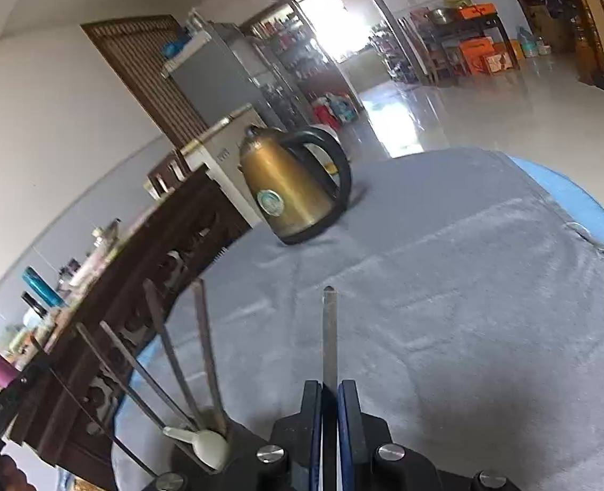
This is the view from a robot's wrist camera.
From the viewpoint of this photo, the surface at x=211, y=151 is 1.84 m away.
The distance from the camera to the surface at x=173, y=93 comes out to 2.75 m.
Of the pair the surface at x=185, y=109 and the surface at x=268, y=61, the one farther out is the surface at x=268, y=61.
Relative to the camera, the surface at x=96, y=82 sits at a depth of 1.96 m.
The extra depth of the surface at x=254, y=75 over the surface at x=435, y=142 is 0.64 m.
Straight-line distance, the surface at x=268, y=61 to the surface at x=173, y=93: 1.32 m.
